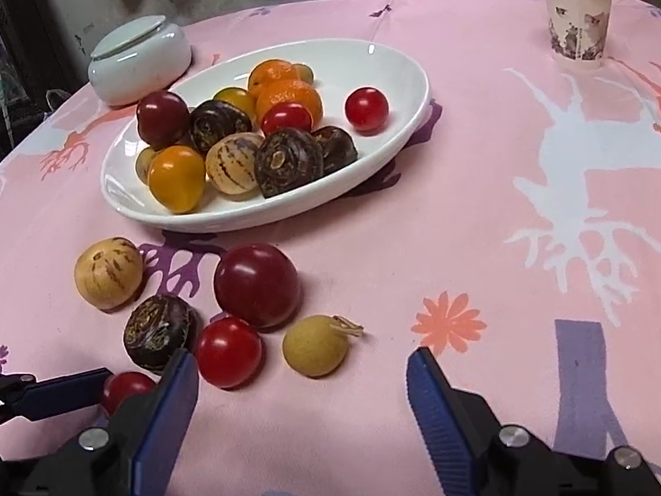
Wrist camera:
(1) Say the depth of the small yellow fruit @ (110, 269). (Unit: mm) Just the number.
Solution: 218
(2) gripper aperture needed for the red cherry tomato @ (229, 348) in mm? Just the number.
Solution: 29
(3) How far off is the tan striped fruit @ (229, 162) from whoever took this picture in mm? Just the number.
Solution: 237
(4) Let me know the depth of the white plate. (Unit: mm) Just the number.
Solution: 344
